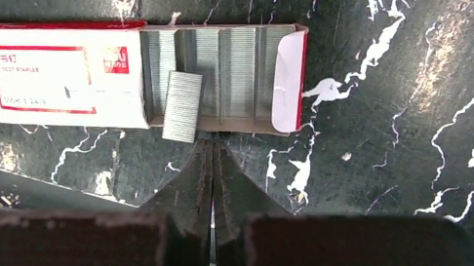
In the real world, how wide is the loose staple strip?
To grasp the loose staple strip, the gripper must open about 1.2 centimetres.
Depth estimate for the loose staple strip, please.
From the viewpoint of this photo, the loose staple strip is 14.1 centimetres away.
How far away from the viewer does the open white-and-red staple box sit?
From where the picture was taken, the open white-and-red staple box is about 14.2 centimetres away.
Estimate the physical length of the loose staple strip from the picture.
Based on the photo, the length of the loose staple strip is estimated at 2.6 centimetres.
